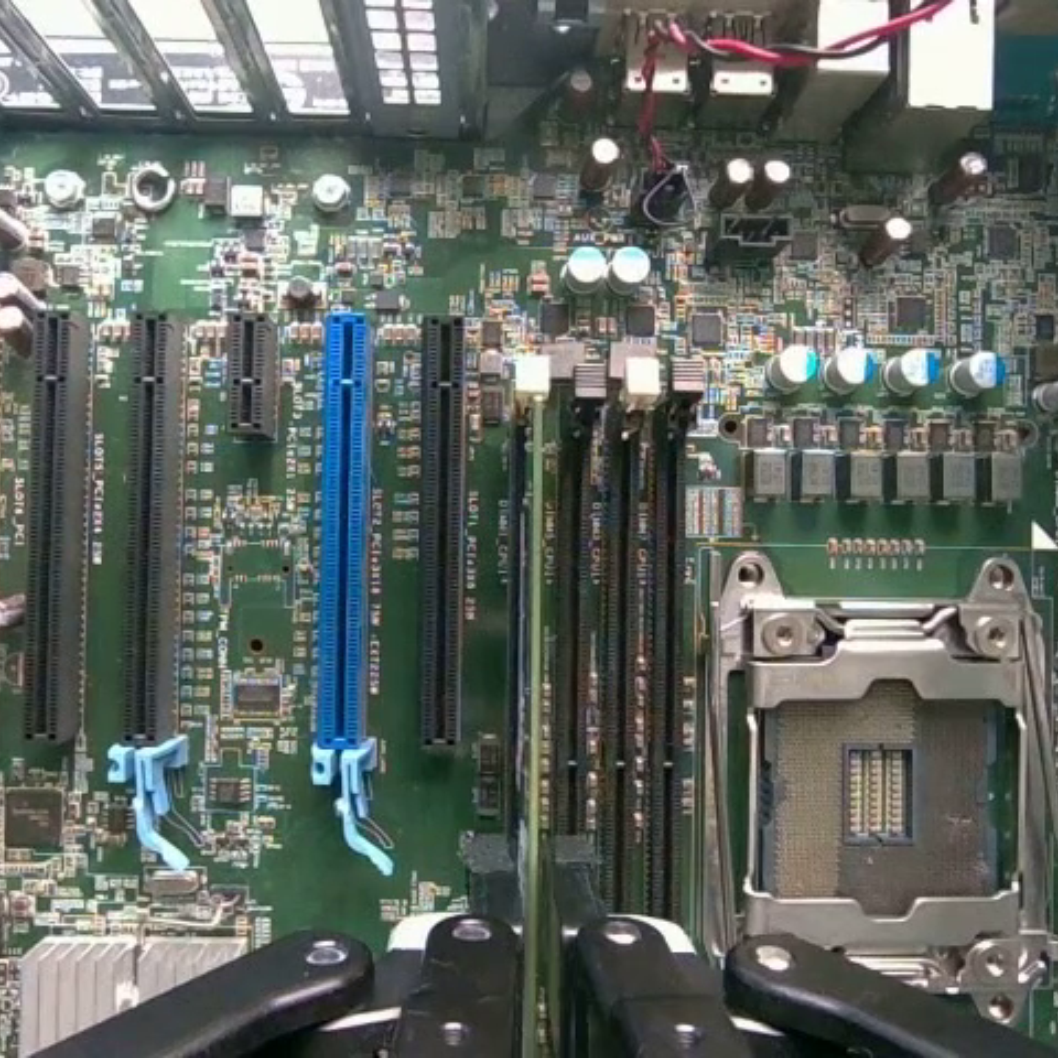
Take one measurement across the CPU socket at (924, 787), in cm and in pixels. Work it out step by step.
Actual size: about 7.7 cm
Endpoints: (706, 787), (1050, 787)
Apparent size = 1050 - 706 = 344 px
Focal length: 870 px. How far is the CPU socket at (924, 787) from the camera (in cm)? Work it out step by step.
Distance = focal length * actual size / apparent size = 870 * 7.7 / 344 = 19.5 cm
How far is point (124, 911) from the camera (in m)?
0.18
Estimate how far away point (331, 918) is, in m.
0.19
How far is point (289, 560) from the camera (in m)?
0.19
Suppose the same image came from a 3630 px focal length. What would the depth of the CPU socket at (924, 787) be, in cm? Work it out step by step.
Distance = focal length * actual size / apparent size = 3630 * 7.7 / 344 = 81.3 cm
